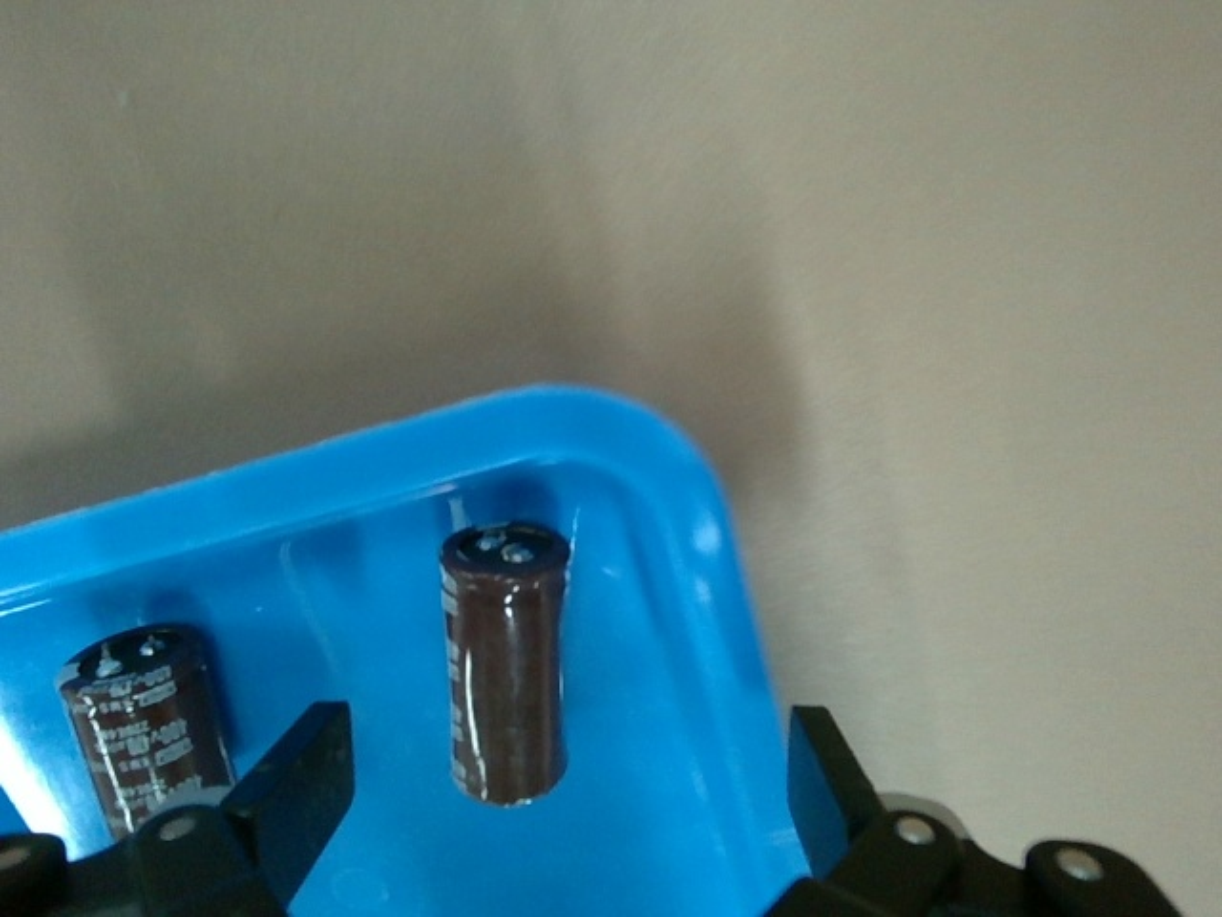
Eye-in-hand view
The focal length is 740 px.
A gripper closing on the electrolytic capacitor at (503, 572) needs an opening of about 2.4 centimetres.
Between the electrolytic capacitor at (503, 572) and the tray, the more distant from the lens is the tray.
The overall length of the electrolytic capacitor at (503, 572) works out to 6.4 centimetres.
